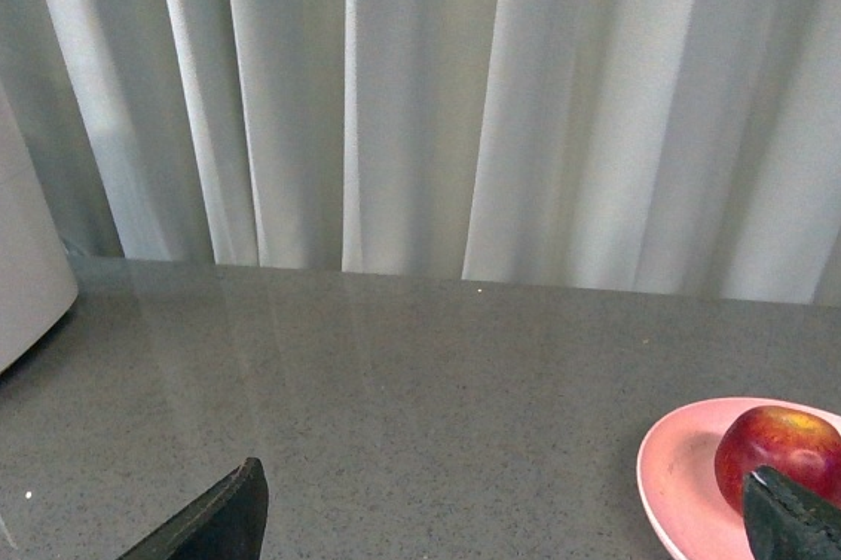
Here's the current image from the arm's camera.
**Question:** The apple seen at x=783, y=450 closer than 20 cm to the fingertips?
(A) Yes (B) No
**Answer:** B

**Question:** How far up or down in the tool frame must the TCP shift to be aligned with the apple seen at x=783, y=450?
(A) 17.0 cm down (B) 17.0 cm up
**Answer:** A

